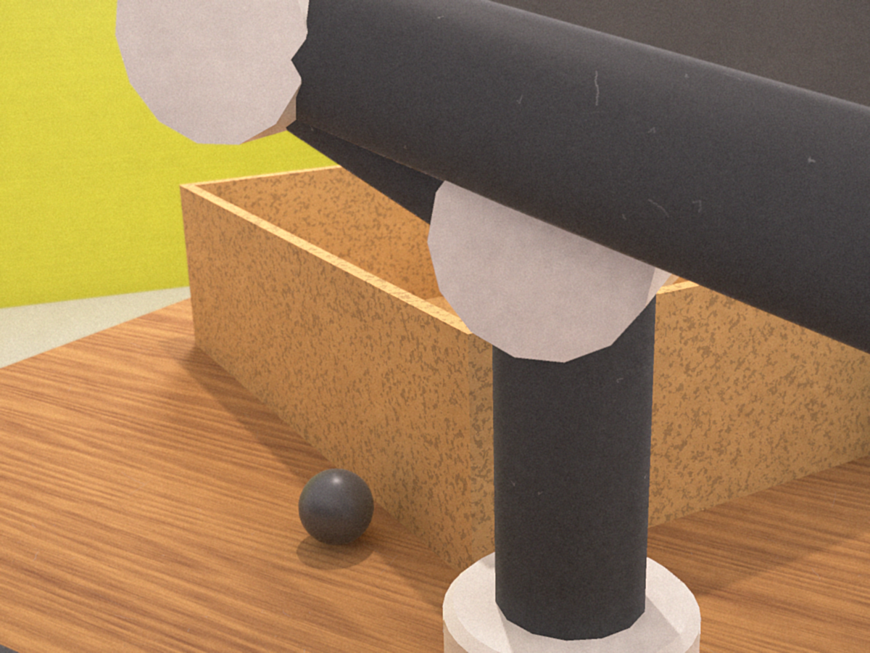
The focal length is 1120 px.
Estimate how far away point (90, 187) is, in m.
3.439
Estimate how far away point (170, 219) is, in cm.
354.7
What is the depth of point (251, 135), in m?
0.377
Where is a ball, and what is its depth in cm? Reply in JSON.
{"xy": [336, 506], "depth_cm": 52.5}
